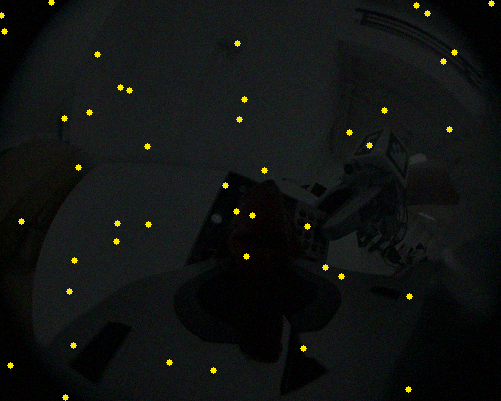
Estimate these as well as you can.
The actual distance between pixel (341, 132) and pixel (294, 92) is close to 340.6 cm.
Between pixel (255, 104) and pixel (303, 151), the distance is 110.0 cm.
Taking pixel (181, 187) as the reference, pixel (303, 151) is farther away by 107.6 cm.
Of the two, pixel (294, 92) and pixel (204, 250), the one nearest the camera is pixel (204, 250).
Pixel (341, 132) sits 271.2 cm from the camera.
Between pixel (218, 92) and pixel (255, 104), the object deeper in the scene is pixel (255, 104).
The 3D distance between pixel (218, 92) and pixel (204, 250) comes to 49.3 cm.
